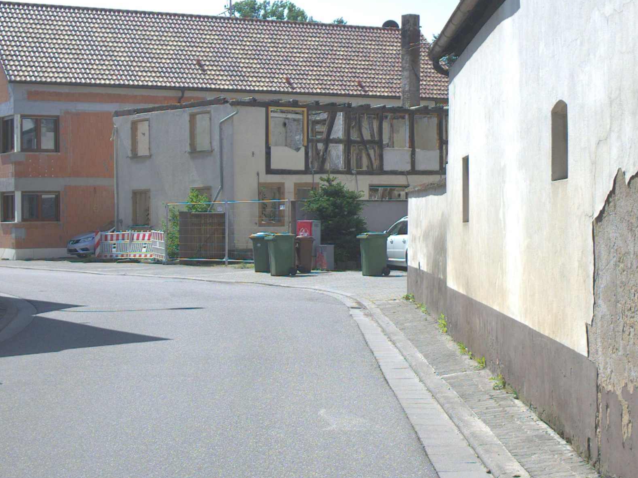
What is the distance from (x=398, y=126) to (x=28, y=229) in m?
15.0

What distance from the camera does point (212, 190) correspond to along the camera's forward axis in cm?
4918

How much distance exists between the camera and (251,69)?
5966cm

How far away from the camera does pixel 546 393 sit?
9935 millimetres

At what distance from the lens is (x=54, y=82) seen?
2161 inches

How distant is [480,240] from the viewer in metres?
14.3

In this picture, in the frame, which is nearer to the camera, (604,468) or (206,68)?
(604,468)

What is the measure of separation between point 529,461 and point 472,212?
691 cm

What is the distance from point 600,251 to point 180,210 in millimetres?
38065

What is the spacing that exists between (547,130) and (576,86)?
3.72 ft

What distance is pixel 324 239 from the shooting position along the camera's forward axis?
3813 centimetres

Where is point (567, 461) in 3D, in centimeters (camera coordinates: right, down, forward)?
(146, 130, 822)

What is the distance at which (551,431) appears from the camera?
9.32 meters

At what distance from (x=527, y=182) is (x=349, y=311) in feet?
35.9

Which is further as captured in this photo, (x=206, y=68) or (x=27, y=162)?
(x=206, y=68)

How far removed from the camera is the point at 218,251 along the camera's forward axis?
45.4 metres

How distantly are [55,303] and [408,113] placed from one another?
30.8 metres

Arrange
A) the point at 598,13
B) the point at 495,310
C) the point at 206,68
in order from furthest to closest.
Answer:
the point at 206,68, the point at 495,310, the point at 598,13

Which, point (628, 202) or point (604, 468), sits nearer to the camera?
point (628, 202)

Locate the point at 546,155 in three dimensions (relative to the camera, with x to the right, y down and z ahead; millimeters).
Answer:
(1590, -580, 9732)

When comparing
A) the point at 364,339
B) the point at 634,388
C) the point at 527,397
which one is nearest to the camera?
the point at 634,388

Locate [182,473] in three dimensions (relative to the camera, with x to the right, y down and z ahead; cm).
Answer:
(-80, 138, 820)

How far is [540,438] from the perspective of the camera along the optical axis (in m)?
9.09
